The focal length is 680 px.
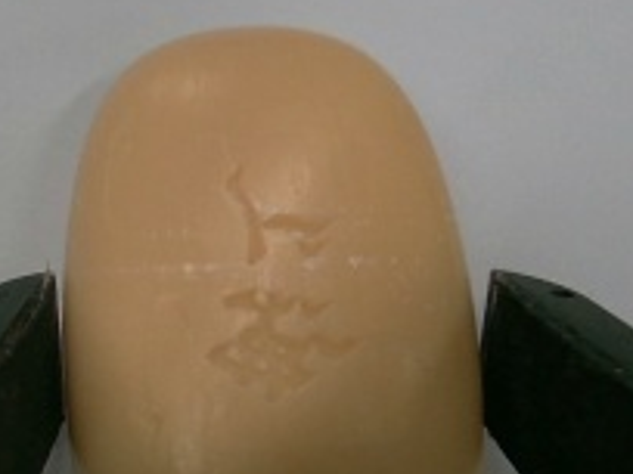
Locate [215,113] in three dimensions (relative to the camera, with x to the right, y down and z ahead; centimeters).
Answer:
(-1.3, -1.6, 8.7)

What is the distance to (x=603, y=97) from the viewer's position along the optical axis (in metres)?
0.138

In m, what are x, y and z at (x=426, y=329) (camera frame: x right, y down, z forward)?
(0.012, 0.011, 0.081)

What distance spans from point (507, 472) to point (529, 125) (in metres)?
0.064

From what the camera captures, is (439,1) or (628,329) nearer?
(628,329)

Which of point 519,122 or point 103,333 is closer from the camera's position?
point 103,333

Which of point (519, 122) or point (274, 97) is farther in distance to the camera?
point (519, 122)

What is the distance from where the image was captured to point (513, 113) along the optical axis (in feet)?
0.438

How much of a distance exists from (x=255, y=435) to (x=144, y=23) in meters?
0.088

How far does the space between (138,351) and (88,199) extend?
0.072ft

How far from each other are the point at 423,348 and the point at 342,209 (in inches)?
0.74

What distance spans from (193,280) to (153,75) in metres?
0.031

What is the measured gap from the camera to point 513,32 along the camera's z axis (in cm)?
14.0

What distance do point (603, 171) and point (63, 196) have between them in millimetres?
97

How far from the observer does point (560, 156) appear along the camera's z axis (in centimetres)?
13.2

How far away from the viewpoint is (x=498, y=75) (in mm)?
136

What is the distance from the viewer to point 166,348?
0.245 feet

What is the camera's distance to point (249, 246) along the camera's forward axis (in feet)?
0.261

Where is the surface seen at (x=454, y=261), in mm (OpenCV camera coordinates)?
(17, 3, 88)

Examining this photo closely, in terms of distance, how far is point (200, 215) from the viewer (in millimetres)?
81

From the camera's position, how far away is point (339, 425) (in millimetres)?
75
